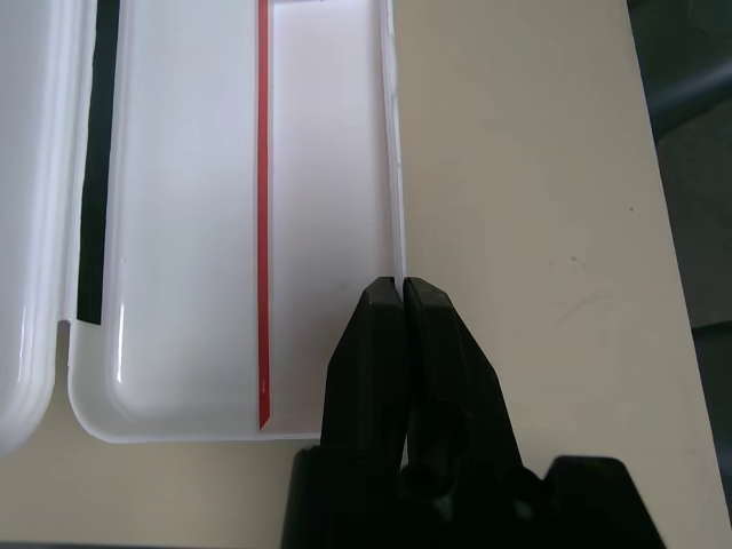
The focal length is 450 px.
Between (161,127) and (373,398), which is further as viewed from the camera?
(161,127)

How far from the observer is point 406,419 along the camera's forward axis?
3.08 inches

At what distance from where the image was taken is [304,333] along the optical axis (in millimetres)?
126

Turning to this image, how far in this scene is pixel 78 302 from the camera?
121 mm

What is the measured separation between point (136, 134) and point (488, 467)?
13.0 cm

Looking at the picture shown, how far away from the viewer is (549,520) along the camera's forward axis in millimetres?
59

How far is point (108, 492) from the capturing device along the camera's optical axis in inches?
5.62

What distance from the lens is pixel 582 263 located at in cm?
13.7

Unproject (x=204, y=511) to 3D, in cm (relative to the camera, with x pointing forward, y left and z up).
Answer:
(13.9, 5.0, -7.2)

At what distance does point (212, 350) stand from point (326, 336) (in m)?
0.032

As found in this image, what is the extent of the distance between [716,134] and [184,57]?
870 millimetres

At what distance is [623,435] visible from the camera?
0.419 feet

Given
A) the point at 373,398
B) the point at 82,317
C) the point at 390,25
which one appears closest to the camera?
the point at 373,398

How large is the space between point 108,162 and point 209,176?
0.096 ft

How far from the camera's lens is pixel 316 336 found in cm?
12.6

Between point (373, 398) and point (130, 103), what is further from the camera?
point (130, 103)

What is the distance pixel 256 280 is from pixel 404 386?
0.065 meters

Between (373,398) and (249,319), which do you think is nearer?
(373,398)

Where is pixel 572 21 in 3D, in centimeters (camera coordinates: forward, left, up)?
(15.0, -6.9, 8.6)

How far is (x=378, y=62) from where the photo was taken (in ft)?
0.469

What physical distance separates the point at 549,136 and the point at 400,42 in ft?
0.199

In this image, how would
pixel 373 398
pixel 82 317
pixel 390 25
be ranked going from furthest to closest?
1. pixel 390 25
2. pixel 82 317
3. pixel 373 398

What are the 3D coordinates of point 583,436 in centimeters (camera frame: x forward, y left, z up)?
(12.9, -6.3, -4.6)
